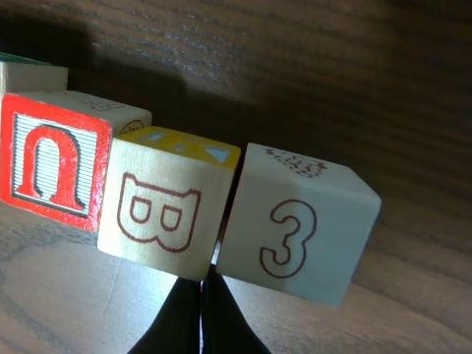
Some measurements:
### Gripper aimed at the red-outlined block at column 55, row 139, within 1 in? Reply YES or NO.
NO

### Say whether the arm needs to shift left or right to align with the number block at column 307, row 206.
Right

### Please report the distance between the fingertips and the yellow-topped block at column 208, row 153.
Approximately 44 mm

